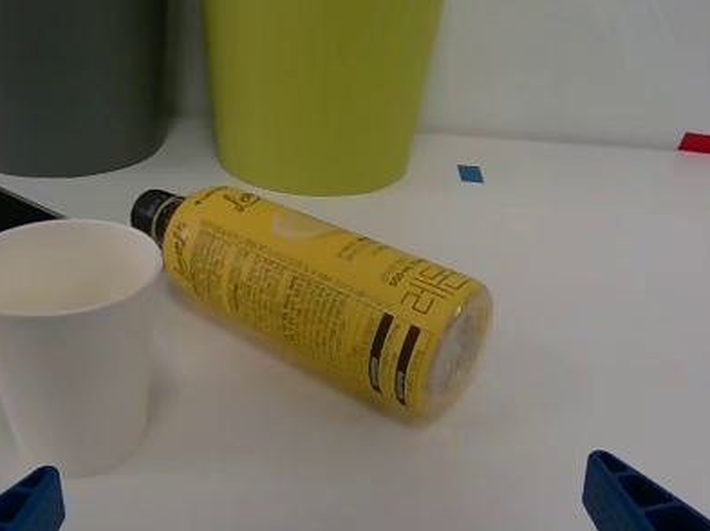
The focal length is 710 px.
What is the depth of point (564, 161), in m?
0.641
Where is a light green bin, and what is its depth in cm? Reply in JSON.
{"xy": [322, 6], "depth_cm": 45.5}
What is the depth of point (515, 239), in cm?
49.0
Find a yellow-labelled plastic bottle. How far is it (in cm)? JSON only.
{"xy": [394, 331], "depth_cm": 29.3}
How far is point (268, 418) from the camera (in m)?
0.315
